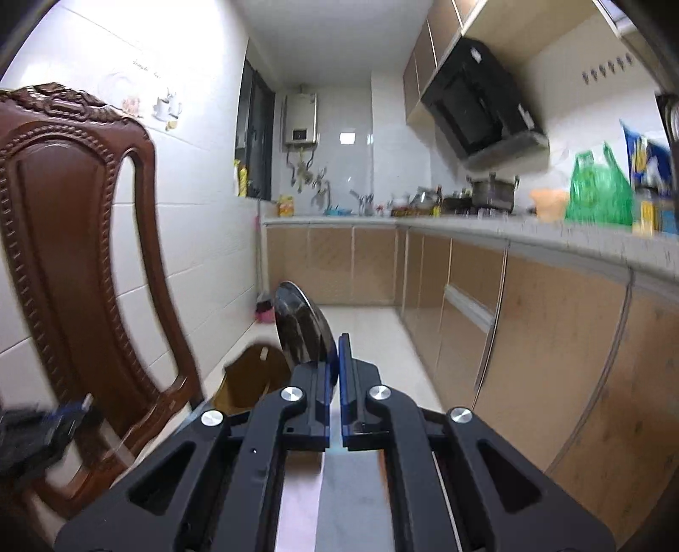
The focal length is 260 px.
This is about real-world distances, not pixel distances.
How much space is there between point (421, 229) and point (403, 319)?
77.0 centimetres

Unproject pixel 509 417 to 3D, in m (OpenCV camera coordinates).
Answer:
(0.452, 0.367, 0.492)

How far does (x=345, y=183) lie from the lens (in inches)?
100.35

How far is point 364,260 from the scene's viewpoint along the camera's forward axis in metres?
2.25

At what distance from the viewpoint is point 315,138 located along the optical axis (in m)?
2.38

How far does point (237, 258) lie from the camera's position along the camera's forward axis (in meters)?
1.64

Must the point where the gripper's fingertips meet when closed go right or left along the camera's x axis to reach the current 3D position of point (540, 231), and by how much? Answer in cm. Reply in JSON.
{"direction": "right", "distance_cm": 43.3}

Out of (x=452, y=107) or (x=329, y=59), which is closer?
(x=452, y=107)

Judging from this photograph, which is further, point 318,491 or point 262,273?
point 262,273

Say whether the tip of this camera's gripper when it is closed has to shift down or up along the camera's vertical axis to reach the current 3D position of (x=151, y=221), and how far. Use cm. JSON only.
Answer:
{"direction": "up", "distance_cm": 13.2}

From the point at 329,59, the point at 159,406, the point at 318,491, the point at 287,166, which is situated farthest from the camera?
the point at 287,166

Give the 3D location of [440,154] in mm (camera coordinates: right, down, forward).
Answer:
(950, -1100, 2046)

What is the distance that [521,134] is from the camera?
0.89 m

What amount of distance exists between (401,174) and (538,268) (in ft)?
6.57

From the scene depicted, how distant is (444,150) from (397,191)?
1.942 feet

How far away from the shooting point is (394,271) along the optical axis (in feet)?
7.35

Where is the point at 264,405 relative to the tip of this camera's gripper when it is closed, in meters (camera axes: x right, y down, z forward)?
(-0.023, 0.004, -0.057)

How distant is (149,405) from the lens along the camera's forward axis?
0.971ft

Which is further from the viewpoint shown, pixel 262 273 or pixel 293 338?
pixel 262 273

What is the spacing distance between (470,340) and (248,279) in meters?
1.53

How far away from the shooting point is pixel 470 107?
3.818 ft

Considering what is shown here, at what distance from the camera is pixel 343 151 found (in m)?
2.49

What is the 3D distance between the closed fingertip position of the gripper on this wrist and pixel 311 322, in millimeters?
27

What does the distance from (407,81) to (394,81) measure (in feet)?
0.58

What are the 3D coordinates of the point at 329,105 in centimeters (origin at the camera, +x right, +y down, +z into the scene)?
(-6.5, -181.5, 236.7)

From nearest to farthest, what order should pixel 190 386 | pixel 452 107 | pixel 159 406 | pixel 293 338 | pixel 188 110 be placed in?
pixel 293 338, pixel 159 406, pixel 190 386, pixel 188 110, pixel 452 107

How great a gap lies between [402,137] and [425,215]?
844mm
